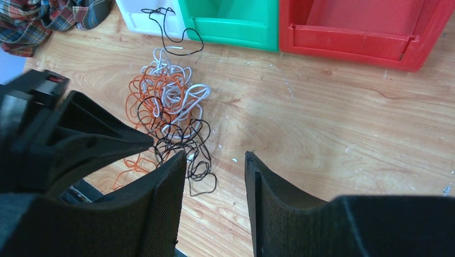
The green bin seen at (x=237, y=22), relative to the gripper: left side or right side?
right

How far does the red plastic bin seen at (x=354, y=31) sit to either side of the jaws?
right 11.5 cm

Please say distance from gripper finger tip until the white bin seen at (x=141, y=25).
27.3 cm

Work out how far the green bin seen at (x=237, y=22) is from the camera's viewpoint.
24.6 cm

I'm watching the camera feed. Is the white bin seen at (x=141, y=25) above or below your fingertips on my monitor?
above

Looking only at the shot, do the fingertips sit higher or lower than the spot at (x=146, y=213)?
higher

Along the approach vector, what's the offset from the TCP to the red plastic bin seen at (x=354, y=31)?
10.5 cm

